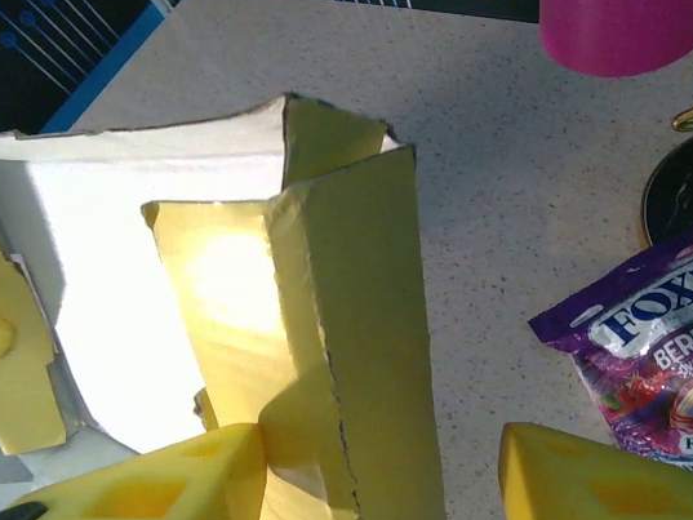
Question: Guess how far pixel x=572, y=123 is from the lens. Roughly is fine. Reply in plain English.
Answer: The camera is separated from pixel x=572, y=123 by 40cm.

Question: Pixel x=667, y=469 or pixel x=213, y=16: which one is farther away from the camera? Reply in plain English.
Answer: Of the two, pixel x=667, y=469 and pixel x=213, y=16, the farther is pixel x=213, y=16.

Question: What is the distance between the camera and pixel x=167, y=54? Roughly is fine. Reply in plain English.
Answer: The camera sees pixel x=167, y=54 at a depth of 68cm.

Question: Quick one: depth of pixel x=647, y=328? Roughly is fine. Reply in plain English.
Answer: The range from the camera to pixel x=647, y=328 is 27cm.

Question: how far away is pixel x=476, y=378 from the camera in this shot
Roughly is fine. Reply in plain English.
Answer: Pixel x=476, y=378 is at a depth of 34cm.

